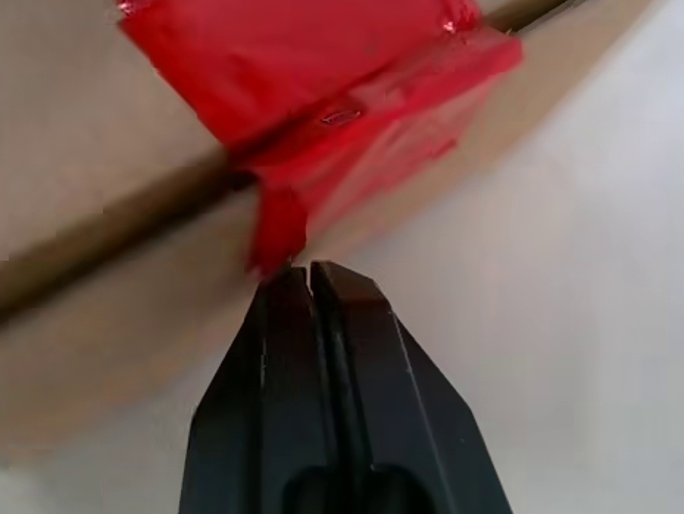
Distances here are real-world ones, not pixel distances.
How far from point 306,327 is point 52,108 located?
0.133ft

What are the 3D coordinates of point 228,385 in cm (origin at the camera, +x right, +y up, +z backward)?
(-1.3, -1.4, -6.4)

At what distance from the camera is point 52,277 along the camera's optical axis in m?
0.060

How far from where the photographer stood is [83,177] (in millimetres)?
62

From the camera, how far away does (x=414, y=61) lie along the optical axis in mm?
74

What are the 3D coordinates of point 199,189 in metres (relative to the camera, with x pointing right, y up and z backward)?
(-0.017, 0.008, -0.068)

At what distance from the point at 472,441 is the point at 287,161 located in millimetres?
37

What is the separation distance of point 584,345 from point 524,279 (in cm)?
1.9

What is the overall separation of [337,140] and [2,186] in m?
0.039

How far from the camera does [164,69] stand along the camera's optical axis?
70mm

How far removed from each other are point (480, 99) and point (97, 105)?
0.174ft

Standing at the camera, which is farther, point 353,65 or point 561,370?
point 561,370

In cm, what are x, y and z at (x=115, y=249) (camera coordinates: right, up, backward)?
(-2.6, 0.1, -6.3)

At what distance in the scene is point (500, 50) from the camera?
78 millimetres

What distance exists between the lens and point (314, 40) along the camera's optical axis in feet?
0.244

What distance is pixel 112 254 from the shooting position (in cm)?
6.3

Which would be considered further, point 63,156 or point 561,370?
point 561,370

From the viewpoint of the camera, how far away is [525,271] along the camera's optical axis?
0.137 metres

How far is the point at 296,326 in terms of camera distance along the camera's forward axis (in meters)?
0.072

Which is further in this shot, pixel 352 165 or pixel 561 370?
pixel 561 370
